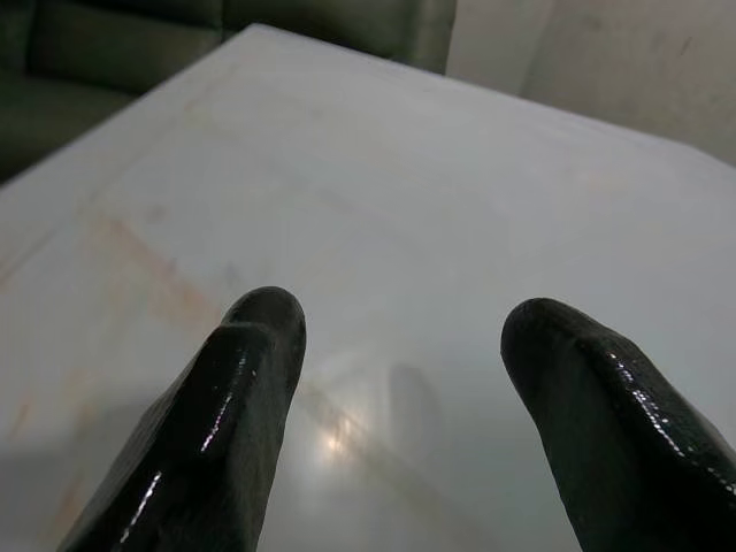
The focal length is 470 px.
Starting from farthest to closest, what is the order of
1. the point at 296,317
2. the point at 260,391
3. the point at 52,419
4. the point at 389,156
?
the point at 389,156 → the point at 52,419 → the point at 296,317 → the point at 260,391

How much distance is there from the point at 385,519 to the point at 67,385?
102mm

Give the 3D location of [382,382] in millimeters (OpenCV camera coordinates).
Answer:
(4, 35, 159)

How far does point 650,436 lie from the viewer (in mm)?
61

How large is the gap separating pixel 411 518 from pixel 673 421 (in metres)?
0.087

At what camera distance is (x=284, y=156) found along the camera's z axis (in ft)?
0.994

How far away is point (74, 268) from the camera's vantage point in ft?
0.586

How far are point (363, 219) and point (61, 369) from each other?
16.0 centimetres

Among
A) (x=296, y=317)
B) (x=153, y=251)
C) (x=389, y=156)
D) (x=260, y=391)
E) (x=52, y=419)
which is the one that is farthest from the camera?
(x=389, y=156)

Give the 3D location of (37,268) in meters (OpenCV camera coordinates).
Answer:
(-0.125, -0.004, 0.174)

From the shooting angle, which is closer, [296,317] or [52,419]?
[296,317]

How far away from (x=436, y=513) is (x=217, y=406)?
9.2cm

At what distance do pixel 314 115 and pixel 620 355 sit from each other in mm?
355

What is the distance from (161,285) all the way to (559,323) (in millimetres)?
153

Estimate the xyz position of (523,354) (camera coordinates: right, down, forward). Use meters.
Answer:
(0.032, 0.016, 0.097)

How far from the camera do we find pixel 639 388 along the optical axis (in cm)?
6.5

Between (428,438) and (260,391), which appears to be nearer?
(260,391)

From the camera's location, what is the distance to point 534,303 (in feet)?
0.318

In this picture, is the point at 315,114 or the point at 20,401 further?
the point at 315,114

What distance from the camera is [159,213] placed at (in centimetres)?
22.2

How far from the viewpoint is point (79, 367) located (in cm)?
14.5

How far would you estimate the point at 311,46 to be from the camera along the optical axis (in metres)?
0.629

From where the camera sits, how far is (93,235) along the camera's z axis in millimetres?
197
